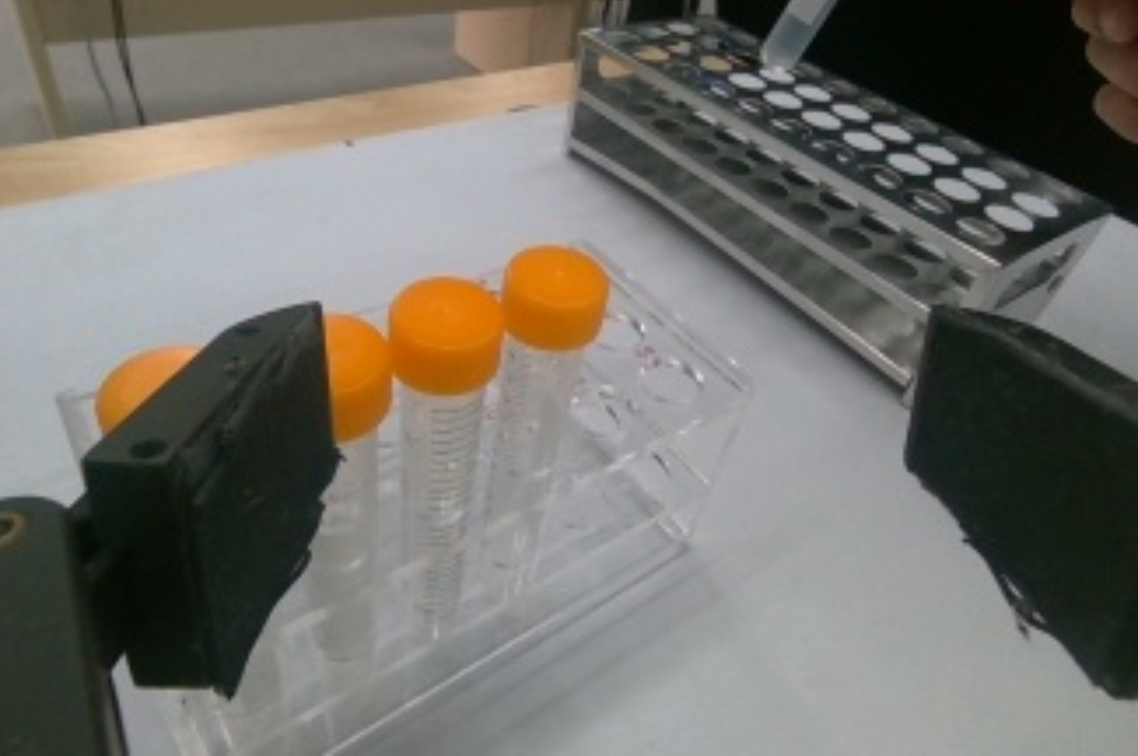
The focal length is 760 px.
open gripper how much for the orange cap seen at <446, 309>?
Around 1.9 cm, I'd say.

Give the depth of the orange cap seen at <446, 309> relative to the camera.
I'd say 13.6 cm.

